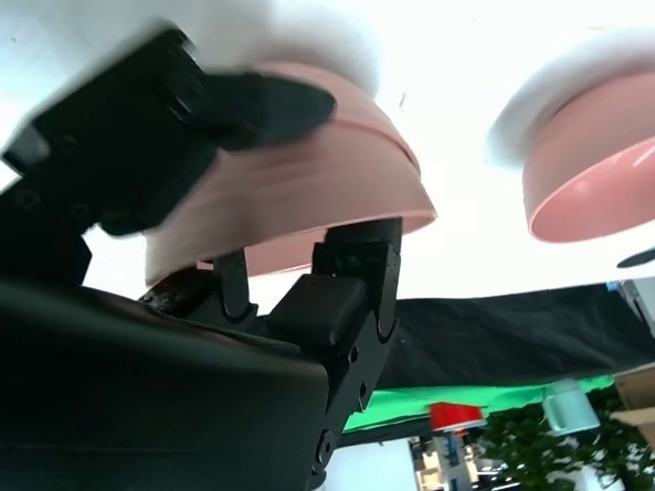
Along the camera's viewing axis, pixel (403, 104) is 9.1 inches out.
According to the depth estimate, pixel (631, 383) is 67.9 inches from the camera.
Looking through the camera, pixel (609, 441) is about 139.9 inches away.
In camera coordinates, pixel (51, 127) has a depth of 2.5 inches.
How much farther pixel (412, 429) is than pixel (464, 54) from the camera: 38.7 inches.
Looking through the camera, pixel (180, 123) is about 3.2 inches away.
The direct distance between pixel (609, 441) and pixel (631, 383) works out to 95.4 inches.
